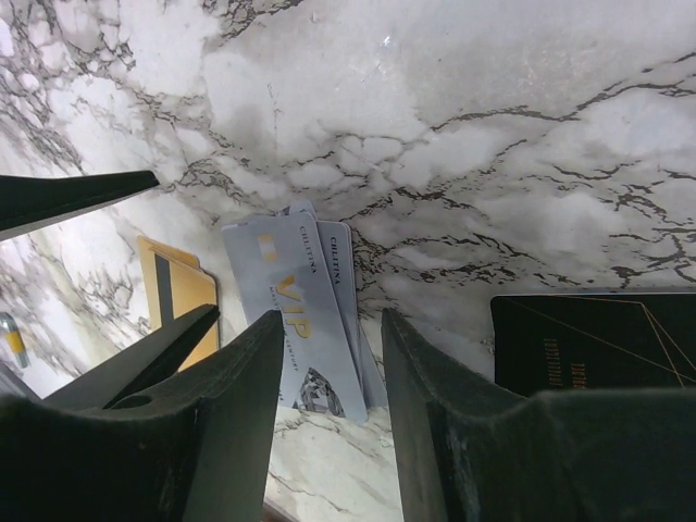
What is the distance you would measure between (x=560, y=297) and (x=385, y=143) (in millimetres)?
67

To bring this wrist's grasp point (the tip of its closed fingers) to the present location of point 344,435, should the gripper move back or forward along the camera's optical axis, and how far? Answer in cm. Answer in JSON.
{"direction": "forward", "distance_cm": 3.8}

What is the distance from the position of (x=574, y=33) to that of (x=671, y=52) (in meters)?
0.020

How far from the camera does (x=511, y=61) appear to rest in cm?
10.5

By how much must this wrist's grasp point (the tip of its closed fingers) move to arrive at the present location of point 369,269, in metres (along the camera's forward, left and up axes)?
(0.002, -0.012, 0.018)

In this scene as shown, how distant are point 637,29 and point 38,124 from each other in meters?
0.313

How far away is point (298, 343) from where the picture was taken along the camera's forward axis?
178 mm

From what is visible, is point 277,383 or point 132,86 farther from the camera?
point 132,86

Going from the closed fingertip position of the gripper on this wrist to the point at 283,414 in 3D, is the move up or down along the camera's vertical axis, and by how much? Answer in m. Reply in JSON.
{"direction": "down", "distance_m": 0.055}

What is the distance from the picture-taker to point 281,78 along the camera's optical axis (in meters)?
0.147

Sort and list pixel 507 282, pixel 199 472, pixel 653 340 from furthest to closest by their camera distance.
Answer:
pixel 507 282
pixel 653 340
pixel 199 472

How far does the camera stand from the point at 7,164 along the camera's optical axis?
31.4 centimetres

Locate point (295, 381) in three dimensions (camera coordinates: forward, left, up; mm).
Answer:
(187, 24, -52)

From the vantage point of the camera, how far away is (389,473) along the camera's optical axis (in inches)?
7.01

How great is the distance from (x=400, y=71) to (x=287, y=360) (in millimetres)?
124

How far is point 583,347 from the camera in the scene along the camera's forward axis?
11.2 centimetres

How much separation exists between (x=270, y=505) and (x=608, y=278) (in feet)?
0.734

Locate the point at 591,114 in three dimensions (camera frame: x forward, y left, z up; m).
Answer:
(0.099, -0.056, 0.035)

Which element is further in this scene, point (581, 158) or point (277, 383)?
point (277, 383)

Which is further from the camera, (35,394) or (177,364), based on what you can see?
(35,394)

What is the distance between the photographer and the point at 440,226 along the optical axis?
130mm

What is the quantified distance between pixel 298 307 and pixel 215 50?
0.103m

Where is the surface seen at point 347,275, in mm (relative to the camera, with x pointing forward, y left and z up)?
(155, 1, -4)

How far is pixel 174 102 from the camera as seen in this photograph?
0.601 feet

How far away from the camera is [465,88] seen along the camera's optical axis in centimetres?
11.3

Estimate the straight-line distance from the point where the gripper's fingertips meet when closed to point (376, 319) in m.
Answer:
0.017

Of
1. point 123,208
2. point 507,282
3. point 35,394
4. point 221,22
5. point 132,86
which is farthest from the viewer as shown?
point 35,394
